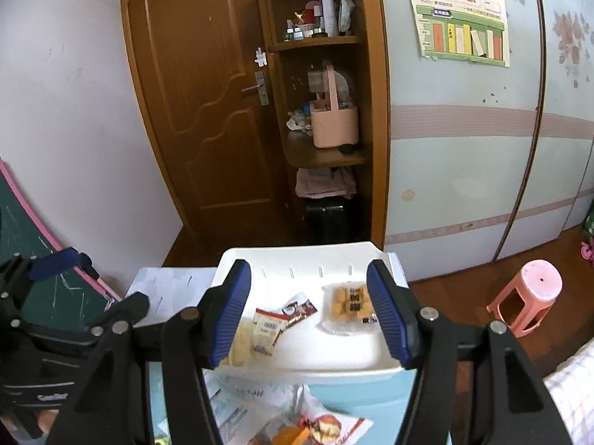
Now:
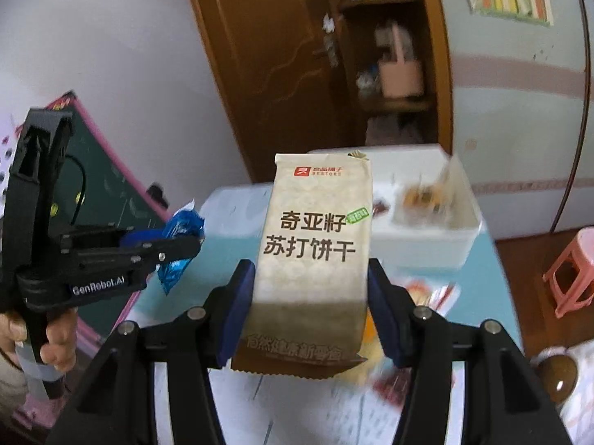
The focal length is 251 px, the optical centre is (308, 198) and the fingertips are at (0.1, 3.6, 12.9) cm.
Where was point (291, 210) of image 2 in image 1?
out of view
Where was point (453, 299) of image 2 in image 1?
[361, 432]
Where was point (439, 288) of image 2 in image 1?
[348, 423]
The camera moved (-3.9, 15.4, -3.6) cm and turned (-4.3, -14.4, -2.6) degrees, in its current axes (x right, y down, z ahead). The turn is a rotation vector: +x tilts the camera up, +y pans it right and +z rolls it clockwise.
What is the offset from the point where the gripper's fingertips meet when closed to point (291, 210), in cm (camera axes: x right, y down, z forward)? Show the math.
In image 1: out of view, so can't triangulate
Depth ≈ 12.6 cm
Right of the camera = (x − centre x) × depth / focal length = (291 − 308) × 12.6 / 251 = -0.9 cm
Down from the camera = (y − centre y) × depth / focal length = (210 − 198) × 12.6 / 251 = 0.6 cm
Offset = (right, down, depth) − fingertips = (-0.9, 0.6, 12.6) − (0.1, 3.6, 12.9) = (-1.0, -3.0, -0.3) cm
Between the fingers? no
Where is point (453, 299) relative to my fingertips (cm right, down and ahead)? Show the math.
In image 1: (361, 432)
Lens distortion: too large to triangulate
Depth ≈ 23.2 cm
Right of the camera ≈ 16.4 cm
Down from the camera ≈ 11.4 cm
Offset = (right, down, depth) − fingertips = (16.4, 11.4, 23.2) − (0.1, 3.6, 12.9) = (16.3, 7.8, 10.3) cm
Between the fingers? no
